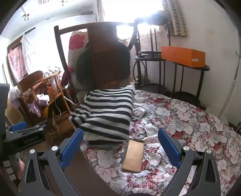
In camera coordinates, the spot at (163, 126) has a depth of 49.9 centimeters.
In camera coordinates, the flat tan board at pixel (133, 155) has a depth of 38.0 centimeters.
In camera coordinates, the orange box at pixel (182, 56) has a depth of 47.2 centimeters.
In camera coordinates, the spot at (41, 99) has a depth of 68.3 centimeters.
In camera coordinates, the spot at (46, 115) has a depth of 79.2 centimeters.
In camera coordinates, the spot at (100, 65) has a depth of 58.1 centimeters.
